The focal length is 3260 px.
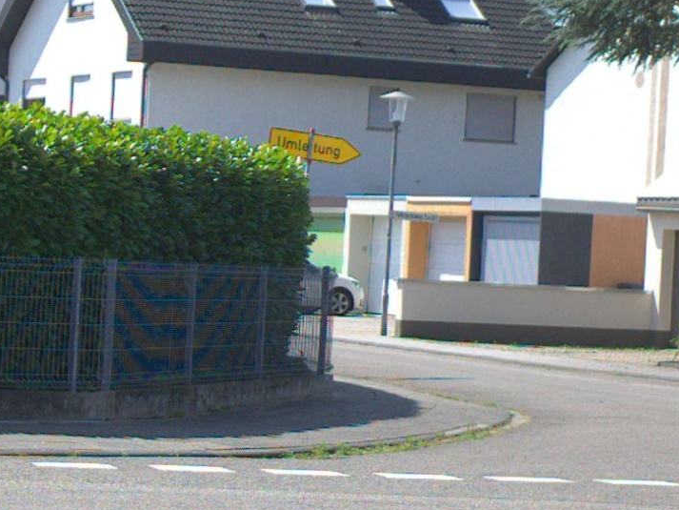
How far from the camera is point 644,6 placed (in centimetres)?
4857

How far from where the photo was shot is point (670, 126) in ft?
235

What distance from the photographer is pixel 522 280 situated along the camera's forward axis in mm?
58202

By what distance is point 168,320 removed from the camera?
2757cm

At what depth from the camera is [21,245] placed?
84.1 ft

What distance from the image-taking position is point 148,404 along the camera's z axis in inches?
1038

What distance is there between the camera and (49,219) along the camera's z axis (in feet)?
84.7

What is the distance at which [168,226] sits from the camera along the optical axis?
27534 millimetres
